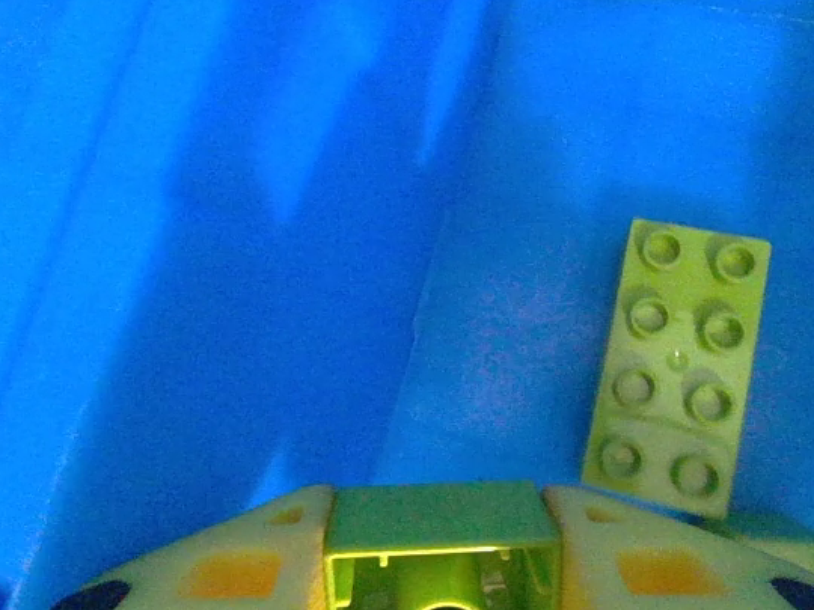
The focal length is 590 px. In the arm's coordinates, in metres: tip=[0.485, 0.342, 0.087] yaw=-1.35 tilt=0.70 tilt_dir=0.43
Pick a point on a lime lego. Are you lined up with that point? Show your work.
Lime lego: pixel (437, 536)
Going straight down, the gripper lands at: (445, 518)
Offset right in the image ≈ 0.002 m
Offset up in the image ≈ 0.001 m
Image right, in the arm's axes = (cos(yaw), sin(yaw)) = (cos(-1.35), sin(-1.35)) = (0.219, -0.976)
Image up, in the arm's axes = (-sin(yaw), cos(yaw)) = (0.976, 0.219)
Move = offset right × image right + offset up × image up = 0.002 × (0.219, -0.976) + 0.001 × (0.976, 0.219) = (0.001, -0.002) m
New position = tip + move = (0.485, 0.342) + (0.001, -0.002) = (0.486, 0.340) m
Distance to move = √(0.001² + (-0.002)²) = 0.002 m
Lined up (within 0.02 m)? 0.002 < 0.02, so yes
